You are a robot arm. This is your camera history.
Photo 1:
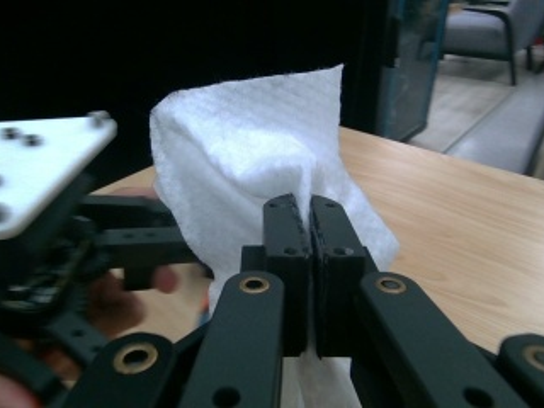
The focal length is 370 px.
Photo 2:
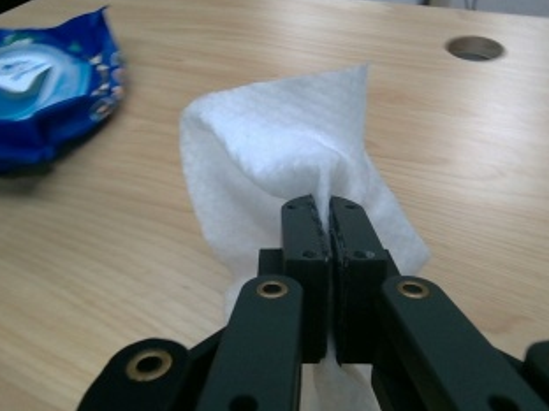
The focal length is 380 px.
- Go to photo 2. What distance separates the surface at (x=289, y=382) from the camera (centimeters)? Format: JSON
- {"answer_cm": 4.9}
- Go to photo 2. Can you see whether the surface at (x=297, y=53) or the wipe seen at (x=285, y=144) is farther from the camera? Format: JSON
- {"answer": "surface at (x=297, y=53)"}
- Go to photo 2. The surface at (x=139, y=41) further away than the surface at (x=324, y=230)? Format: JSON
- {"answer": true}
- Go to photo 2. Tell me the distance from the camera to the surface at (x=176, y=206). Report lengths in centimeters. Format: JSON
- {"answer_cm": 23.5}
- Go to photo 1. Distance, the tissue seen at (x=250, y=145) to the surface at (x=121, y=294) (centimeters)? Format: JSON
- {"answer_cm": 12.3}
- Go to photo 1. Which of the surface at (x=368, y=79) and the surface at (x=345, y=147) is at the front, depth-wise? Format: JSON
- {"answer": "surface at (x=345, y=147)"}
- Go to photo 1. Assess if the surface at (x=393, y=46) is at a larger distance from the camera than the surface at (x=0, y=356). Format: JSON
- {"answer": true}
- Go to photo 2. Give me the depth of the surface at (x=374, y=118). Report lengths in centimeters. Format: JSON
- {"answer_cm": 27.6}
